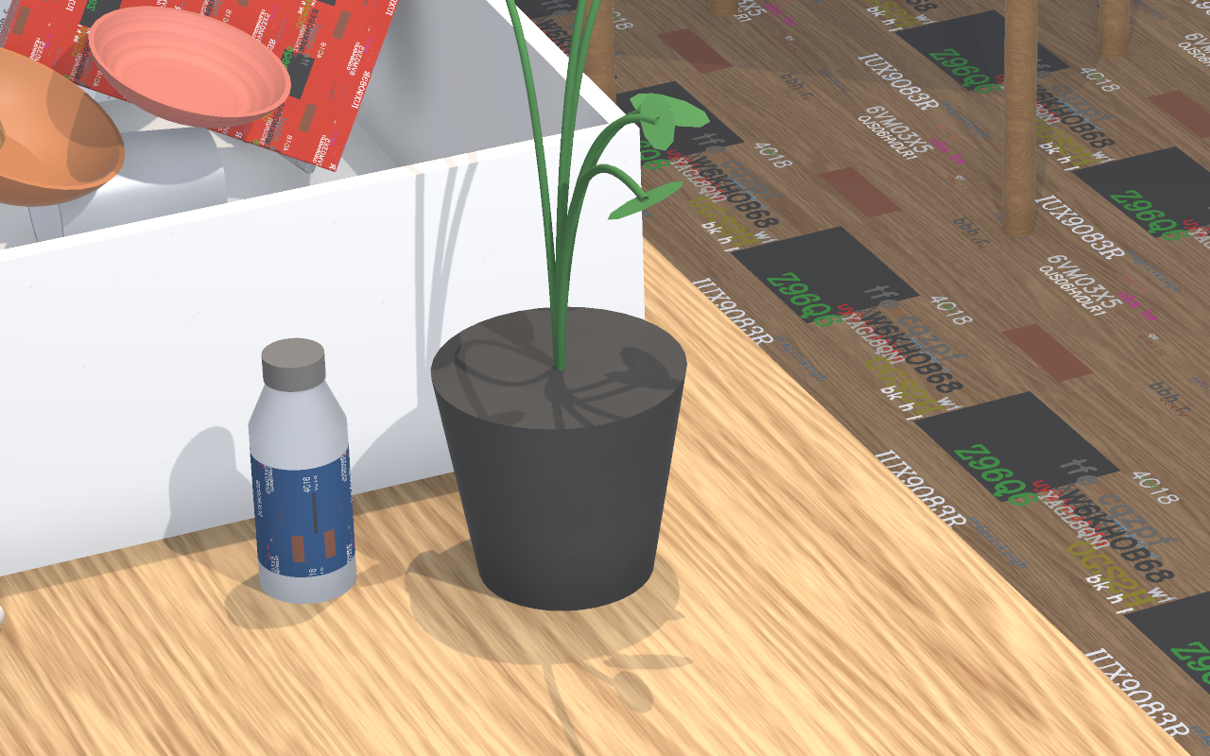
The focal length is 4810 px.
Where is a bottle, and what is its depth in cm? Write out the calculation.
Position in the image: (301, 478)
Edges: (291, 338), (310, 603)
Size in the image = √((310 − 291)² + (603 − 338)²) = 266 px
Physical size ≈ 13.2 cm
Depth = focal length × physical size / size in the image = 4810 × 13.2 / 266 = 238.7 cm
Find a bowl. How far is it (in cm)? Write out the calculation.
Position in the image: (188, 66)
Edges: (89, 40), (287, 96)
Size in the image = √((287 − 89)² + (96 − 40)²) = 206 px
Physical size ≈ 11.0 cm
Depth = focal length × physical size / size in the image = 4810 × 11.0 / 206 = 256.8 cm
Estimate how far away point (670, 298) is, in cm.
259.2
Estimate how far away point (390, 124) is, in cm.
272.9
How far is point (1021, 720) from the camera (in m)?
2.215
